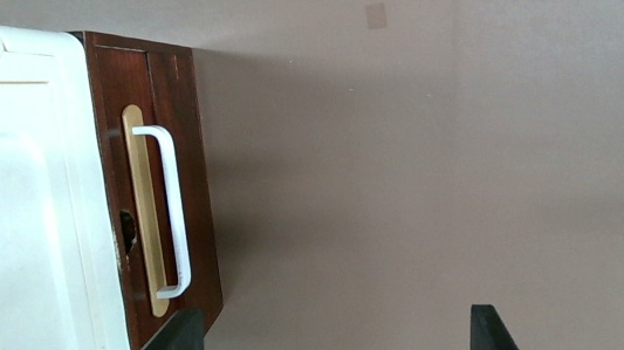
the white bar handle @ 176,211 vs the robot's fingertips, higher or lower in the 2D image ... higher
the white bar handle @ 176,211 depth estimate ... 436 millimetres
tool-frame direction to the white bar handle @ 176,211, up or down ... down
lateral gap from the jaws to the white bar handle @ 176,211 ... 171 millimetres left
